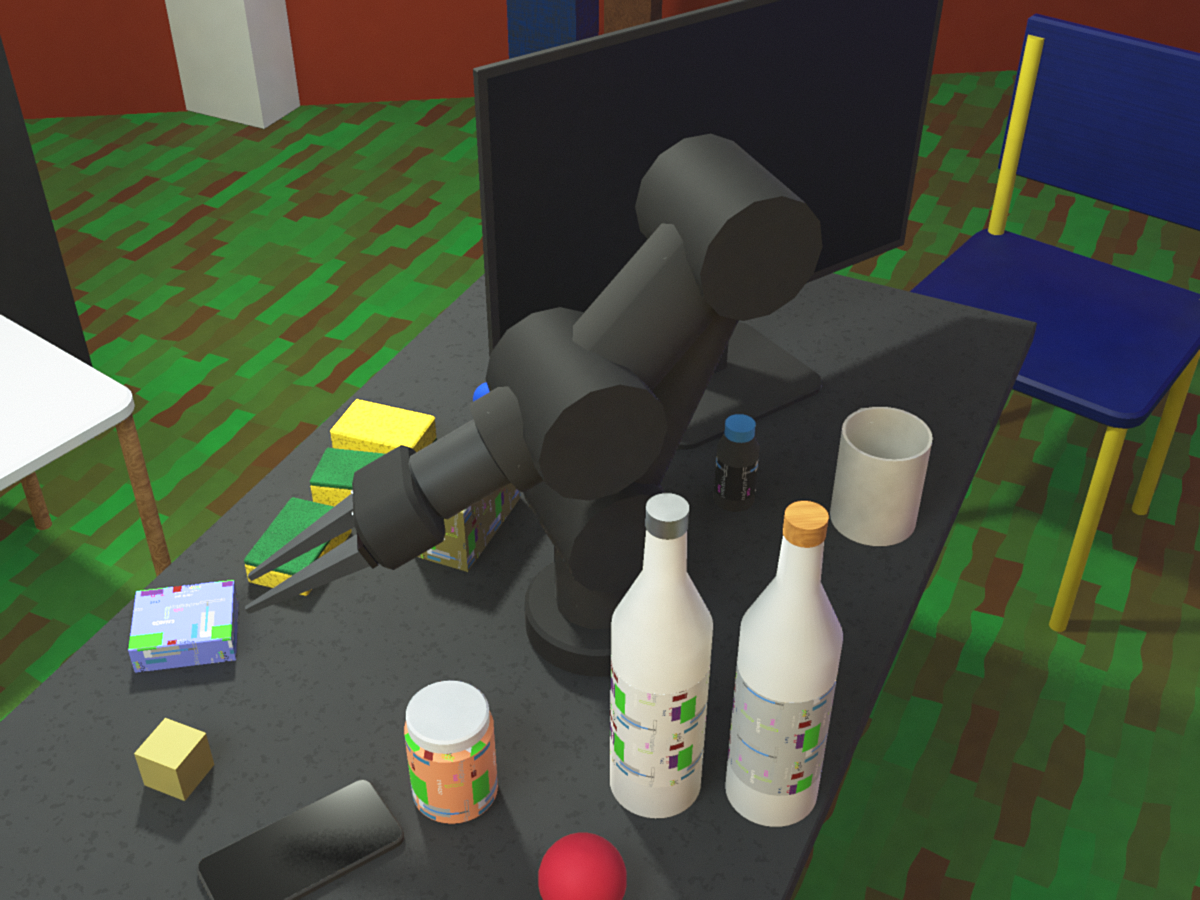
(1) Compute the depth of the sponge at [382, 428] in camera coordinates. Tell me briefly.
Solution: Somewhere near 1.45 metres.
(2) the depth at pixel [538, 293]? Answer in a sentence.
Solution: Pixel [538, 293] sits about 1.34 metres away.
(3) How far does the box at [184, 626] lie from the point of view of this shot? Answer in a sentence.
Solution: It's roughly 1.23 metres from the lens.
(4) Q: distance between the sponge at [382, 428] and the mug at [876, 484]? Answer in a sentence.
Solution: The distance is about 0.52 metres.
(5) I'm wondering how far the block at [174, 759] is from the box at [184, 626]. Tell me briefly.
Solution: Somewhere around 0.16 metres.
